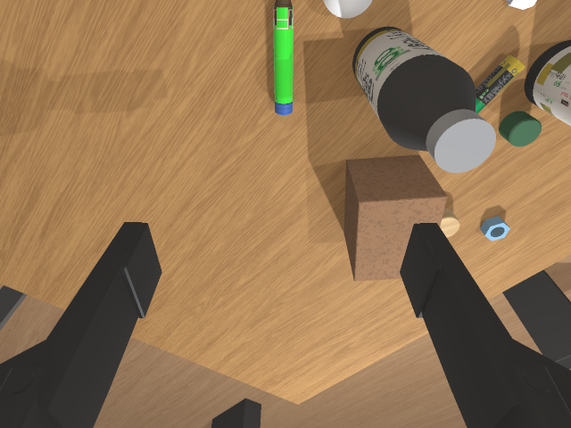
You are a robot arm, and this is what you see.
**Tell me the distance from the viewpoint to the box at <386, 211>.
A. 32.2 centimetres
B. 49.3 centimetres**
A

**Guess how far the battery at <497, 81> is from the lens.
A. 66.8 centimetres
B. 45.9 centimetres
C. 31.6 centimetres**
C

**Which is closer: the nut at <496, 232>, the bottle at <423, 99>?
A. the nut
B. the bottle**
B

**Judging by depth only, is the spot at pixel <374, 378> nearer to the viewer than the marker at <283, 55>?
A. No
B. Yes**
A

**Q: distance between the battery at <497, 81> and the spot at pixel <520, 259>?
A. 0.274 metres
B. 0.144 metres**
A

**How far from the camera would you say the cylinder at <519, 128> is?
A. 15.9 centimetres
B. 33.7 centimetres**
B

